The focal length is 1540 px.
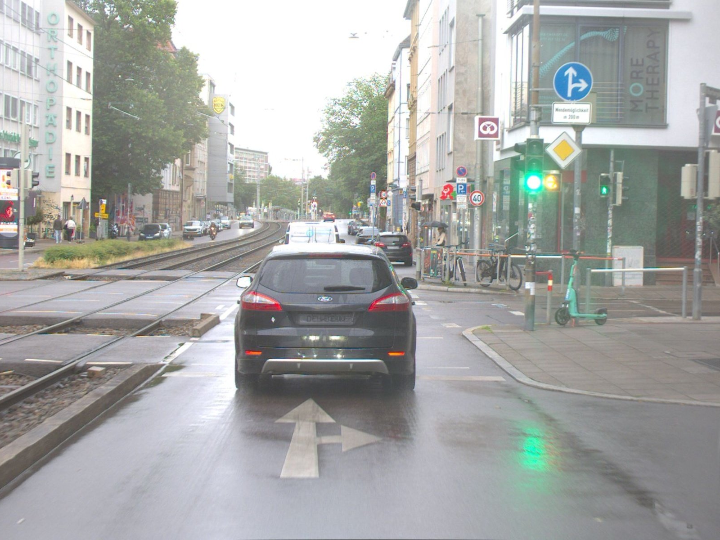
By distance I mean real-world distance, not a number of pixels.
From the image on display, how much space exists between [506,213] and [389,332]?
45.0m

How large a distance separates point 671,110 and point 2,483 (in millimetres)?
34346

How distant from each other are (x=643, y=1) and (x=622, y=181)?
4769 millimetres

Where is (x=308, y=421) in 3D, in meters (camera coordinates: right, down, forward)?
(-0.43, 1.26, 12.88)

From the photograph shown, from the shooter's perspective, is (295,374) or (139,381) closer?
(295,374)

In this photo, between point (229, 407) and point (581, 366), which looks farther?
point (581, 366)

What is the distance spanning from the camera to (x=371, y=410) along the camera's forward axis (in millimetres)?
13687

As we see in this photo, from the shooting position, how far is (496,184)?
5881 centimetres

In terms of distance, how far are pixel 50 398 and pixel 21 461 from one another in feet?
18.5

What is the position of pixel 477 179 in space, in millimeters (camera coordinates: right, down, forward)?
(4511, -3448, 59119)

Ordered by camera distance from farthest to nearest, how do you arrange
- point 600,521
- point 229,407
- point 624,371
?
point 624,371 > point 229,407 > point 600,521

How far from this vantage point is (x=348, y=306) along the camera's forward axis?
46.6 feet

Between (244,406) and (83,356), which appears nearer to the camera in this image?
(244,406)

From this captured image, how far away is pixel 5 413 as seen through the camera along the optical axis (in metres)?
13.9

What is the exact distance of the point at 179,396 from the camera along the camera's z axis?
14.7 meters

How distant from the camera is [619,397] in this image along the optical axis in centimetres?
1495

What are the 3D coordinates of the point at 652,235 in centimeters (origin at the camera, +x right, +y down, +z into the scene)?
(796, -93, 4198)

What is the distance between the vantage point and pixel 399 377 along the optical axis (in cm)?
1431

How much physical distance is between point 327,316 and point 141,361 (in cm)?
495

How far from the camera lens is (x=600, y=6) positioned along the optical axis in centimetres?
4084

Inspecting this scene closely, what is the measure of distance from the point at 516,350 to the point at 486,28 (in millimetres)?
39909

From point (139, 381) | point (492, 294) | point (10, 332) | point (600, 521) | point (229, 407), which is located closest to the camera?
point (600, 521)

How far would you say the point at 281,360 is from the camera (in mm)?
14147
